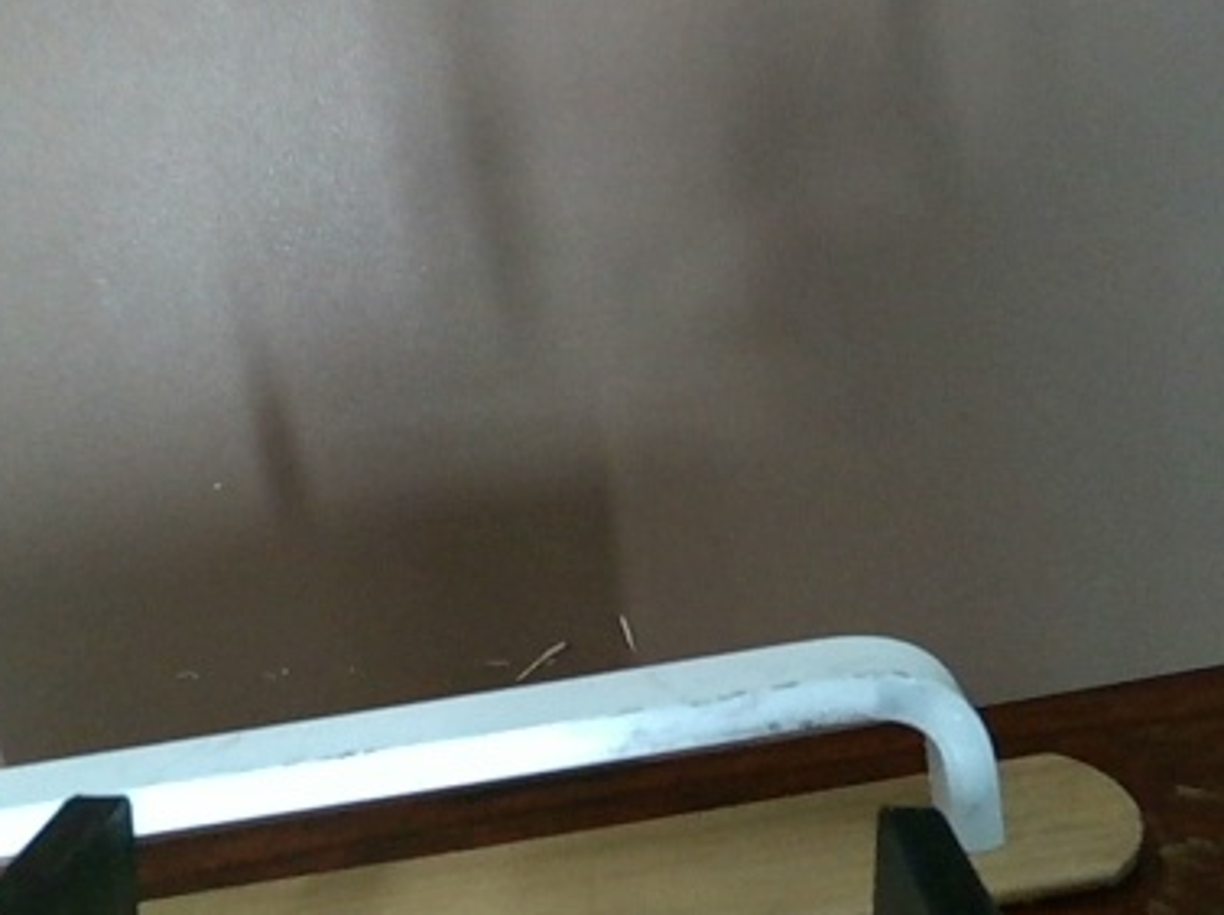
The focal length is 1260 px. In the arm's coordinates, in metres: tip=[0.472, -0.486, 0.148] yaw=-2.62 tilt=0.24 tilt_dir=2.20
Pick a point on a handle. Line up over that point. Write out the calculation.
Handle: at (452, 741)
Going straight down, the gripper lands at: (528, 407)
Error right in the image ≈ -0.008 m
Error up in the image ≈ 0.009 m (as if seen from straight overhead; perspective puts the point's pixel below the landing spot)
Image right, in the arm's axes = (cos(yaw), sin(yaw)) = (cos(-2.62), sin(-2.62)) = (-0.867, -0.498)
Image up, in the arm's axes = (-sin(yaw), cos(yaw)) = (0.498, -0.867)
Move = error right * image right + error up * image up = -0.008 * (-0.867, -0.498) + 0.009 * (0.498, -0.867) = (0.011, -0.004) m
Target = tip + move = (0.472, -0.486) + (0.011, -0.004) = (0.483, -0.490) m
Length of the move = sqrt(0.011^2 + (-0.004)^2) = 0.012 m
Lined up before the move (within 0.02 m)? 0.012 < 0.02, so yes
